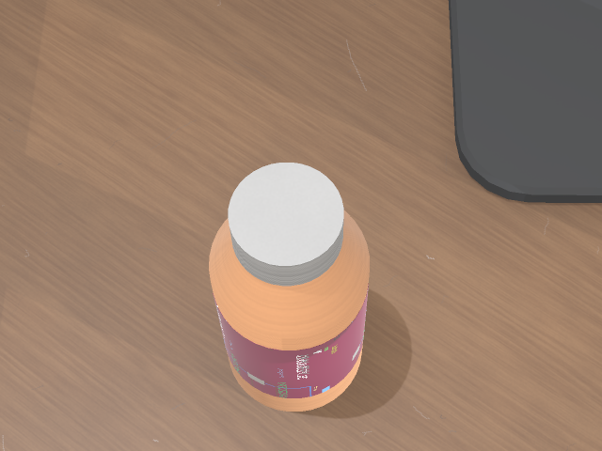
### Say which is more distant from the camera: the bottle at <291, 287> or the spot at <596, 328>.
spot at <596, 328>

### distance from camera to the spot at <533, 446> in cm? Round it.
37

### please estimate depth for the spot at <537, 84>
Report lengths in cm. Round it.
41

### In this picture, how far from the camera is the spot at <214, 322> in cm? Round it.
39

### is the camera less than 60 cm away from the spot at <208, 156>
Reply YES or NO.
YES

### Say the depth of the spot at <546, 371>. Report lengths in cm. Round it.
38

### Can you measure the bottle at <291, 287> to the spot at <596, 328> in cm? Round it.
14

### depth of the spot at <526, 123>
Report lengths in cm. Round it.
41

